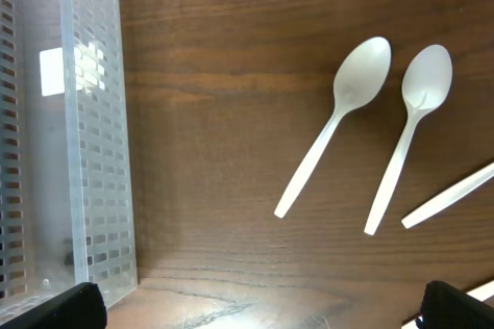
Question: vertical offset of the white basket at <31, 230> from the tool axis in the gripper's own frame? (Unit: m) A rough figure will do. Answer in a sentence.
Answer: In the tool frame, the vertical correction needed to align with the white basket at <31, 230> is 0.10 metres down.

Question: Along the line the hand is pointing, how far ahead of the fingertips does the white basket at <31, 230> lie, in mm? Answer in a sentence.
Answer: Along the tool axis, the white basket at <31, 230> sits beyond the tool tip by 192 millimetres.

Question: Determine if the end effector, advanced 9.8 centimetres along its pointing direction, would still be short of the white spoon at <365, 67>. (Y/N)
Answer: Y.

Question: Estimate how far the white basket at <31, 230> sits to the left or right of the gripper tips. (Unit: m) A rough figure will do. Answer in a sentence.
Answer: Centering the tool tip on the white basket at <31, 230> calls for a sideways translation of 0.21 metres to the left.

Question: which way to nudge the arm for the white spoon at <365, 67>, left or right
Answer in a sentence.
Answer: The white spoon at <365, 67> lies to the gripper's right.

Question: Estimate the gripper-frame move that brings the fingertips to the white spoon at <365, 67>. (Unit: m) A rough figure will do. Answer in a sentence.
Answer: In the end effector's own frame, reaching the white spoon at <365, 67> takes a move of 0.09 metres to the right, 0.05 metres up and 0.22 metres forward.

